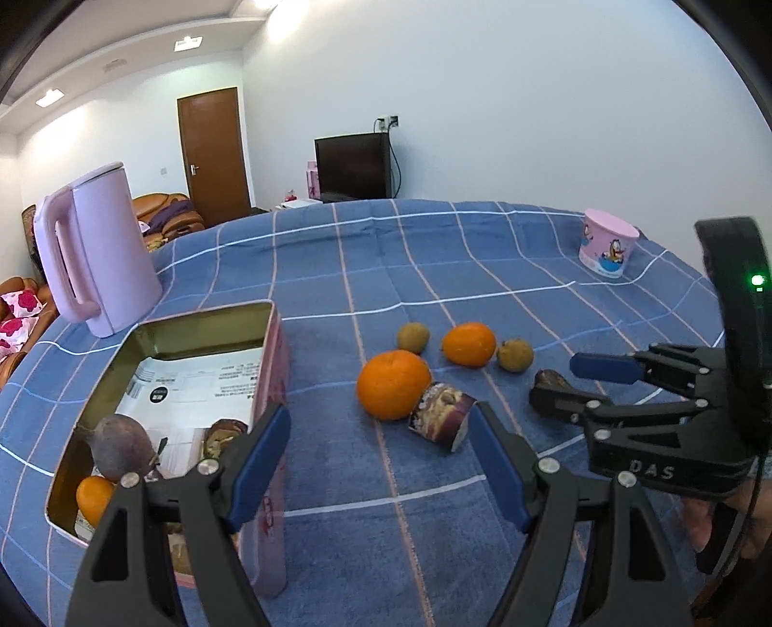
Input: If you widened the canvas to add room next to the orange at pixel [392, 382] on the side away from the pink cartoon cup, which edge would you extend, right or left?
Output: left
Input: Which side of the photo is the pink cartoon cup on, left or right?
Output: right
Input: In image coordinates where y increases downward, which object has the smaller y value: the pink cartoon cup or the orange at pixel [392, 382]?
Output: the pink cartoon cup
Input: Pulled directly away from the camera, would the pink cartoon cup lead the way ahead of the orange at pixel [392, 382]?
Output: yes
